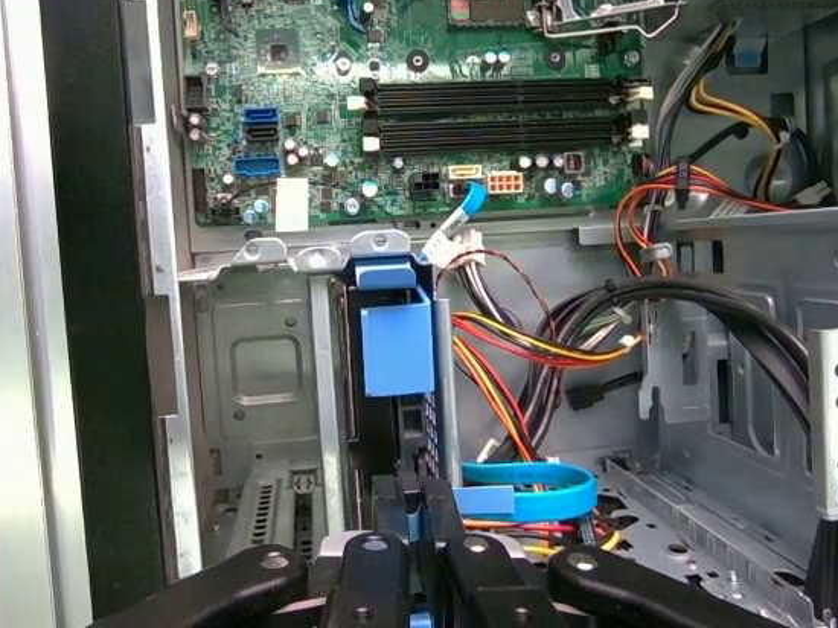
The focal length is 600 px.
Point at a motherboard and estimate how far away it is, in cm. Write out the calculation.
Location: (366, 57)
Opposite edges: (183, 65), (641, 43)
Size in the image = √((641 − 183)² + (65 − 43)²) = 459 px
Real size ≈ 24.3 cm
Depth = focal length × real size / size in the image = 600 × 24.3 / 459 = 31.8 cm
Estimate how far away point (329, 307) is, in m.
0.178
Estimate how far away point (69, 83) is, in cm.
14.7
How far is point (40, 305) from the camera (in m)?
0.315
